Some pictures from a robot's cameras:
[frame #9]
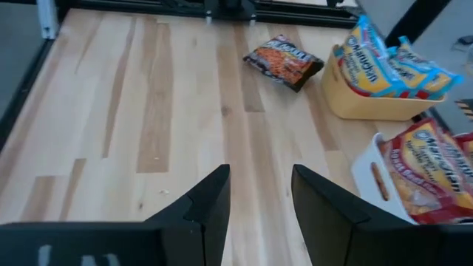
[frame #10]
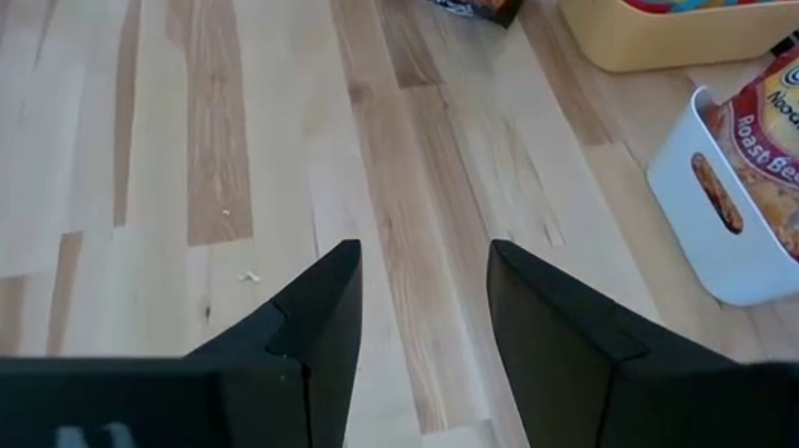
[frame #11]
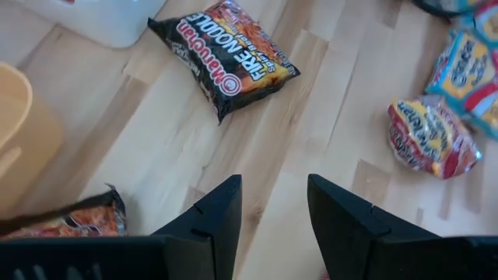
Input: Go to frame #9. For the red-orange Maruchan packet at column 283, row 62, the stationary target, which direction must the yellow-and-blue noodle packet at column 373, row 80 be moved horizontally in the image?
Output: left
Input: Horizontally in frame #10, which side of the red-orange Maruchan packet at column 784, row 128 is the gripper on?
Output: left
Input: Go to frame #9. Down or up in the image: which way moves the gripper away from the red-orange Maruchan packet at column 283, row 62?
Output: down
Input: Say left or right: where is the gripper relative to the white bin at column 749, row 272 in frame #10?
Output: left
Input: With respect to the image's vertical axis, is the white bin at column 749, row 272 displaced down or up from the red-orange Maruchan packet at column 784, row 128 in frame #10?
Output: down
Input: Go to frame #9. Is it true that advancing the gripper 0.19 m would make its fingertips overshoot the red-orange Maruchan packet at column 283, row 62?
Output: No
